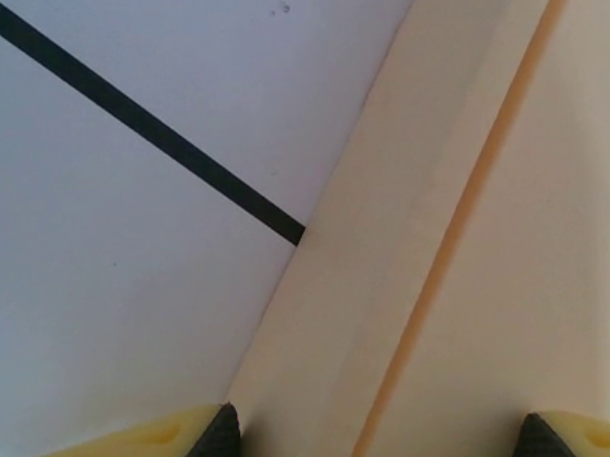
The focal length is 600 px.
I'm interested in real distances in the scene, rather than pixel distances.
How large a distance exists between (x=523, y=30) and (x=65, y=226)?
0.073m

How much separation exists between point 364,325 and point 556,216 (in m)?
0.033

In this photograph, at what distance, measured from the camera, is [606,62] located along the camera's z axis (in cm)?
8.2

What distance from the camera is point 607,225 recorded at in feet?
0.282

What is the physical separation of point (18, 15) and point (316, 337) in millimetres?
63

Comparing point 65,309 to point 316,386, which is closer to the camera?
point 316,386

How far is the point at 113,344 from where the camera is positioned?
10.0 cm

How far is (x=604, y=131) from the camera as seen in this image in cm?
8.4

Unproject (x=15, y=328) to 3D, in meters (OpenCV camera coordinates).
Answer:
(-0.043, 0.015, 0.095)

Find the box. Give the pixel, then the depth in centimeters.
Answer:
(573, 230), 8.4 centimeters

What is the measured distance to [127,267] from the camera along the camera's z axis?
0.327 ft

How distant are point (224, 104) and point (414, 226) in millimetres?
44

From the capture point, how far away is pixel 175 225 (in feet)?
0.333

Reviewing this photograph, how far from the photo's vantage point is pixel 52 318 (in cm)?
9.7

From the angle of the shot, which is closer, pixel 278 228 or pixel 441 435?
pixel 441 435

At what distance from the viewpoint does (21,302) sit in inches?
3.75

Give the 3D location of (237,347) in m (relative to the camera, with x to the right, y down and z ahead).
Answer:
(-0.011, 0.021, 0.107)
